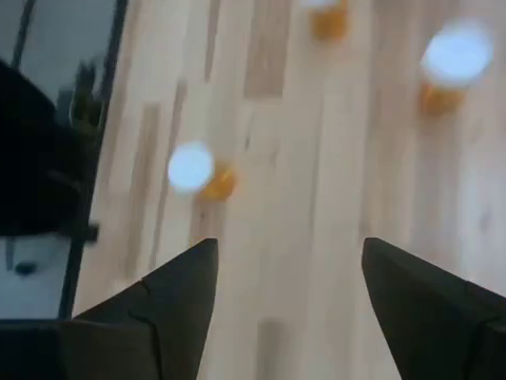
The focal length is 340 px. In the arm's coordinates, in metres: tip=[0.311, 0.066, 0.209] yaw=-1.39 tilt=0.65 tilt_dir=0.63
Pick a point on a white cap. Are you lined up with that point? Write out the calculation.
White cap: at (190, 164)
Where the gripper would land if lowered vertically: (345, 263)
Gap right in the image ≈ -0.123 m
Gap up in the image ≈ 0.084 m
Image right, in the arm's axes = (cos(yaw), sin(yaw)) = (cos(-1.39), sin(-1.39)) = (0.180, -0.984)
Image up, in the arm's axes = (-sin(yaw), cos(yaw)) = (0.984, 0.180)
Move = gap right × image right + gap up × image up = -0.123 × (0.180, -0.984) + 0.084 × (0.984, 0.180) = (0.061, 0.136) m
New position = tip + move = (0.311, 0.066) + (0.061, 0.136) = (0.372, 0.202) m
Distance to move = √(0.061² + 0.136²) = 0.149 m
Lined up (within 0.02 m)? 0.149 ≥ 0.02, so no
